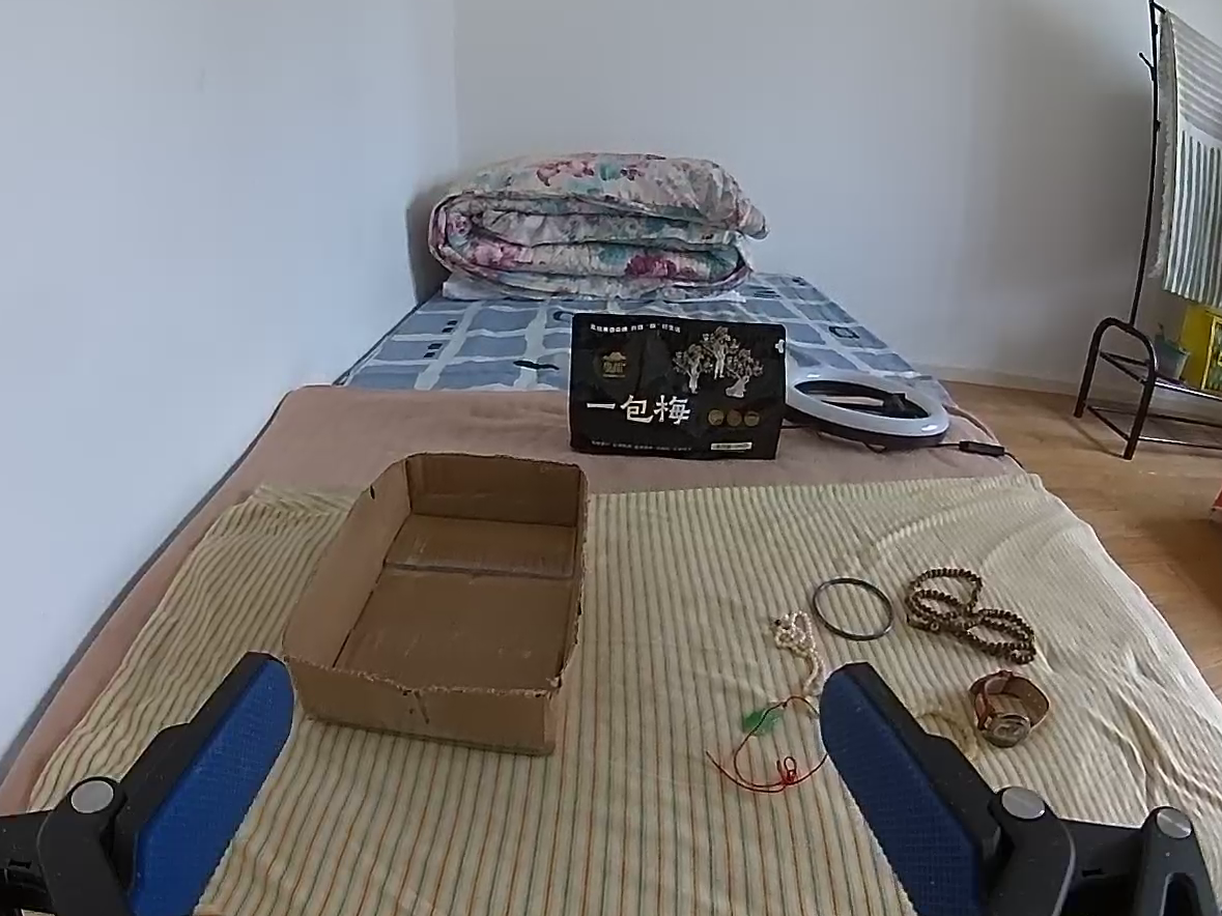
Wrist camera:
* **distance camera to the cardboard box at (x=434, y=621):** 17.9 in
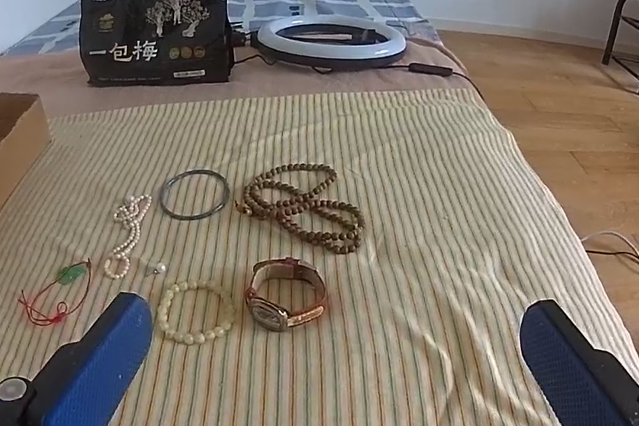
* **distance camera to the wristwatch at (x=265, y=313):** 12.0 in
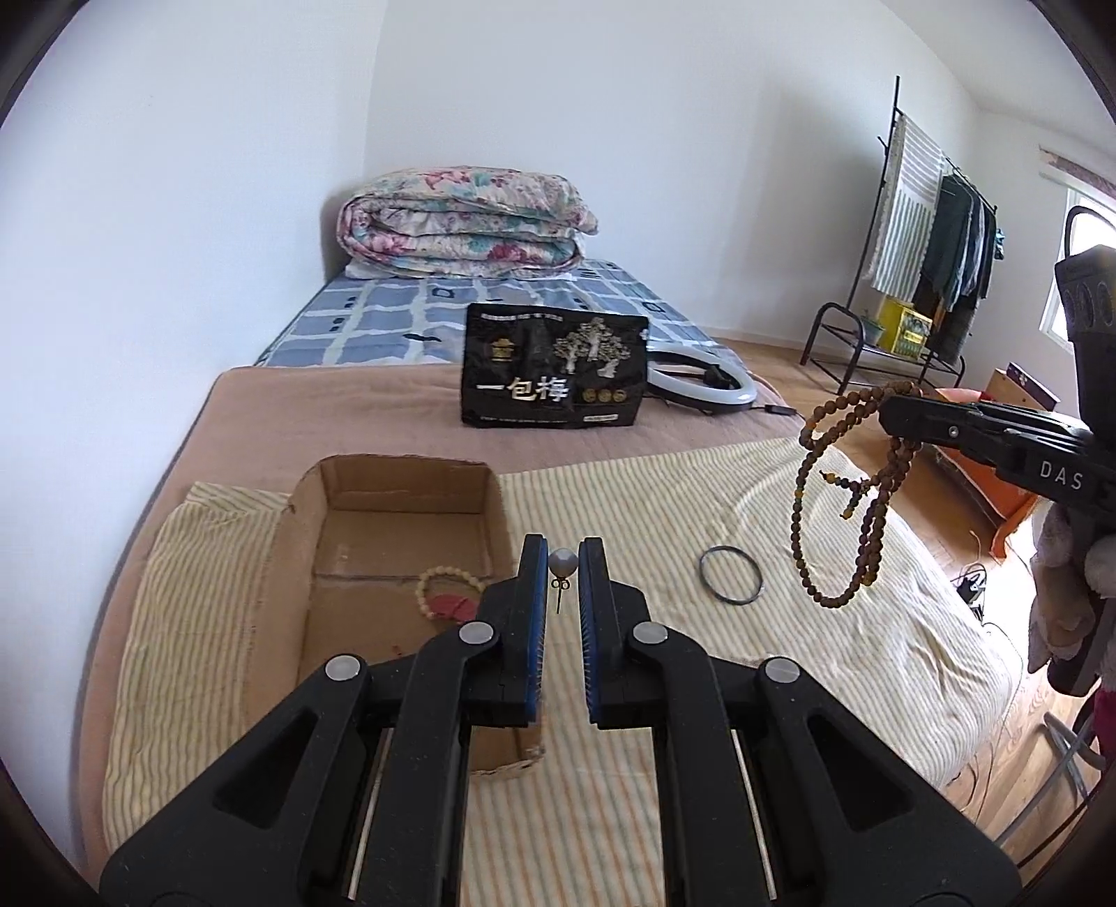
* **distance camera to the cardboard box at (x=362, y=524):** 14.0 in
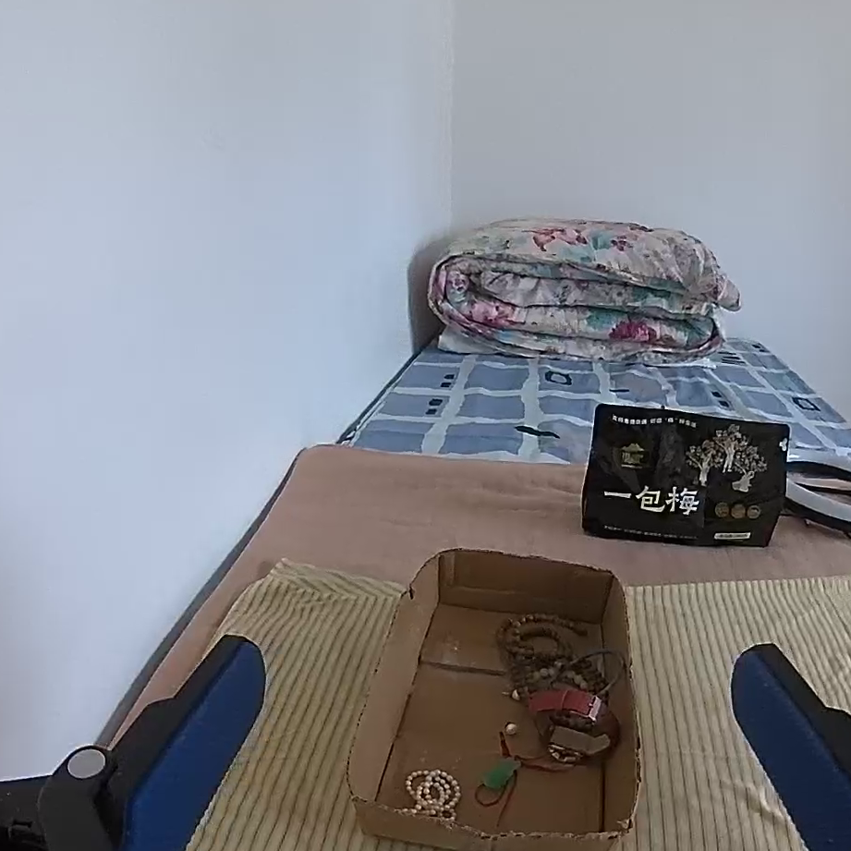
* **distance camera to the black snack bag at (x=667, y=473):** 24.3 in
